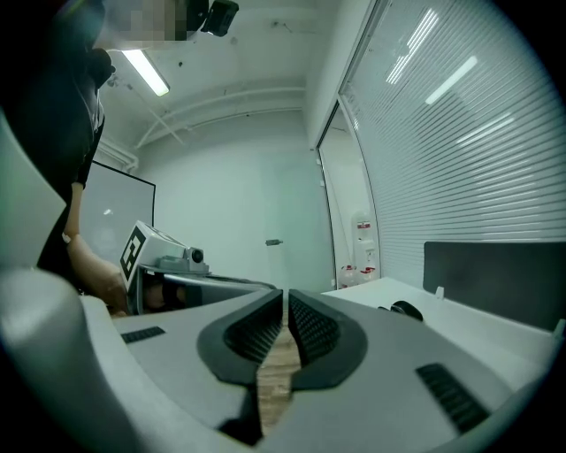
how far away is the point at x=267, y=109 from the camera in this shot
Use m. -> 1.81 meters
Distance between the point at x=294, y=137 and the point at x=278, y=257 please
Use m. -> 1.79 meters
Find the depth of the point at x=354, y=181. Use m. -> 1.93 meters
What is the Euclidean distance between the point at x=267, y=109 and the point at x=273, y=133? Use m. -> 0.50 meters
